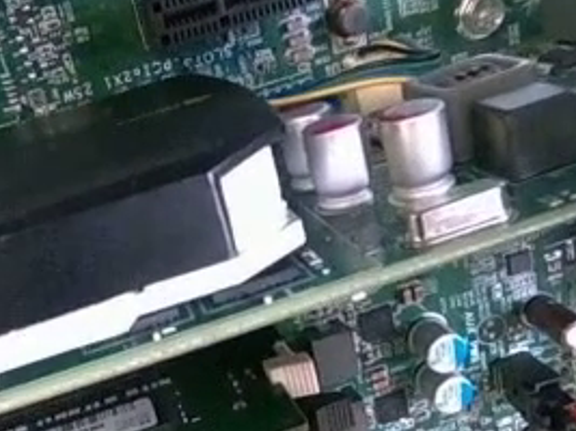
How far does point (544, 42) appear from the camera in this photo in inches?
5.48

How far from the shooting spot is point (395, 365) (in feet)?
0.55

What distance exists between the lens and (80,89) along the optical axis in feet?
0.44

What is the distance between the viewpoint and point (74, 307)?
70 mm

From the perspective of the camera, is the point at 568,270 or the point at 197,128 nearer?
the point at 197,128

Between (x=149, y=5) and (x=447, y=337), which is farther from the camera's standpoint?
(x=447, y=337)

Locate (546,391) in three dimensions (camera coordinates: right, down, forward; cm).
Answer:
(4.7, 3.2, 16.3)

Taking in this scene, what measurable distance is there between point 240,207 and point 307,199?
0.71 inches

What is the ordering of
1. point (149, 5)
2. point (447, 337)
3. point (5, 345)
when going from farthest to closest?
point (447, 337)
point (149, 5)
point (5, 345)

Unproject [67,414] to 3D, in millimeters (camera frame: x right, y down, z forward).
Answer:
(-37, 34, 139)

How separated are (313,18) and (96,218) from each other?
82 millimetres

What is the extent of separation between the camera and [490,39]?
0.503 ft

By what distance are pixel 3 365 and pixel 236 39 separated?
3.23 inches

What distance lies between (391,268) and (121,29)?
0.07 m

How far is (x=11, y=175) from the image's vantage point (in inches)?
3.34

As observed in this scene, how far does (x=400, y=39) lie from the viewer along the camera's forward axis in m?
0.14

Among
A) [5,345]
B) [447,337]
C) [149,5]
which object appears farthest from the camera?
[447,337]

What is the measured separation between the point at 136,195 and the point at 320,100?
4.3cm

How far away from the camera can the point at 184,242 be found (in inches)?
2.81

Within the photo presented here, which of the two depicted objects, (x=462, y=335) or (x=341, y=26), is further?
(x=462, y=335)

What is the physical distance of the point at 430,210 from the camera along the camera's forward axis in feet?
0.25

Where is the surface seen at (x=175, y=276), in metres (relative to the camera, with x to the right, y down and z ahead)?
(-0.009, 0.005, 0.072)
